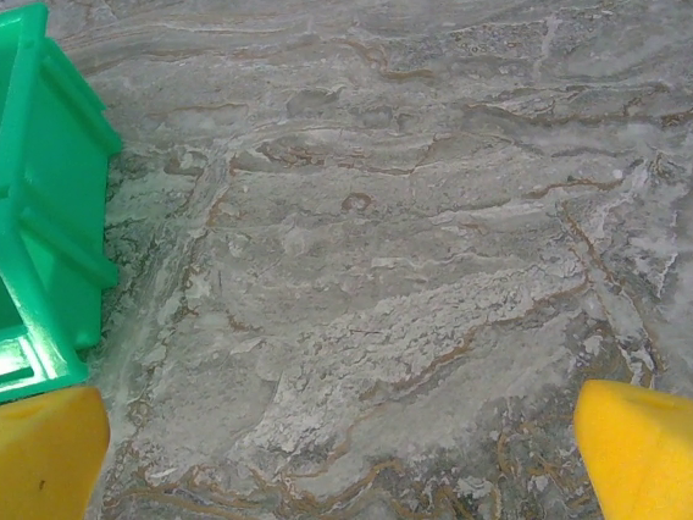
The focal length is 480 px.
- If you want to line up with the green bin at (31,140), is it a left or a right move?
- left
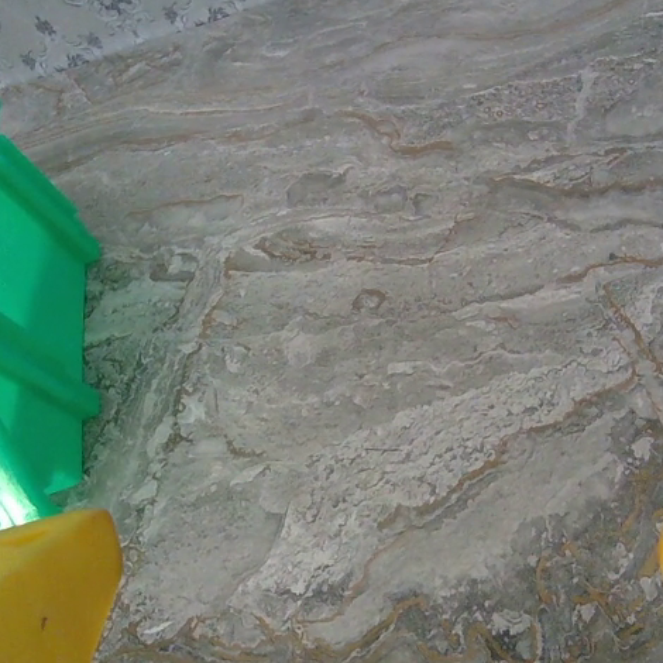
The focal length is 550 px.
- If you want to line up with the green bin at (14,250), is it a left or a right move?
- left
